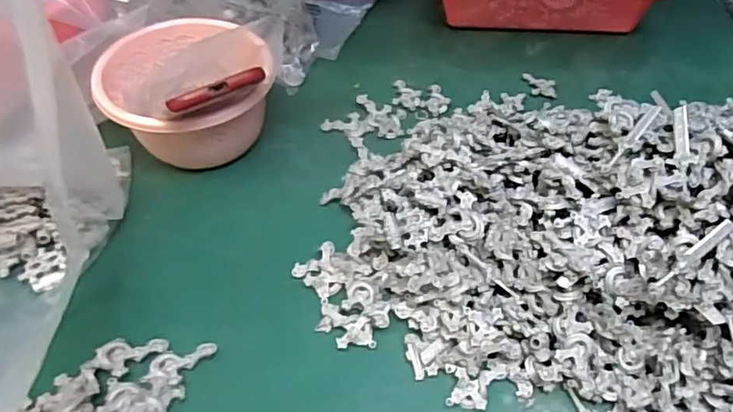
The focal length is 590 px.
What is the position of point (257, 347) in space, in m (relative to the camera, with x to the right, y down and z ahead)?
(-0.081, 0.109, 0.473)

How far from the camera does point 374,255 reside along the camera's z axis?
0.497m

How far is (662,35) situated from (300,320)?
0.597 meters

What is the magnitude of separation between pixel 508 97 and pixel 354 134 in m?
0.179

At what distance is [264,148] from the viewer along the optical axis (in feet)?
2.028

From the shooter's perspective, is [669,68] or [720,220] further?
[669,68]

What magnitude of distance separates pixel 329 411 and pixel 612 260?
0.777 ft

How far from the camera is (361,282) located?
1.594 ft

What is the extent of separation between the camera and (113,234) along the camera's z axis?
538mm

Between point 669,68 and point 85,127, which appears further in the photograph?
point 669,68

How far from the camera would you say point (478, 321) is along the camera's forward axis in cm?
43.7

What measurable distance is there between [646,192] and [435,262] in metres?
0.173

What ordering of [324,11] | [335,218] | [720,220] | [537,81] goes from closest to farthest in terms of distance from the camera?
1. [720,220]
2. [335,218]
3. [537,81]
4. [324,11]

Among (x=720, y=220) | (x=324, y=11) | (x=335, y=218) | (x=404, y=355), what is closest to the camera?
(x=720, y=220)

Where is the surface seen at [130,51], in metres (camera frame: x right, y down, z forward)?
(-0.214, -0.143, 0.579)

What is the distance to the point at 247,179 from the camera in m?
0.588

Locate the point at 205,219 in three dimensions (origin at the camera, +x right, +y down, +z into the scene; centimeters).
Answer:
(-14.0, 1.1, 55.1)

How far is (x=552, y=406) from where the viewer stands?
422mm

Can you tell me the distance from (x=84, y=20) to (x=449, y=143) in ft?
1.187

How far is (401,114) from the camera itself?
24.78 inches

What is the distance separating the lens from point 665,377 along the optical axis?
401 mm

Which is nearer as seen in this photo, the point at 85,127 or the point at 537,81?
the point at 85,127

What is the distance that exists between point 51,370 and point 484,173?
0.359m
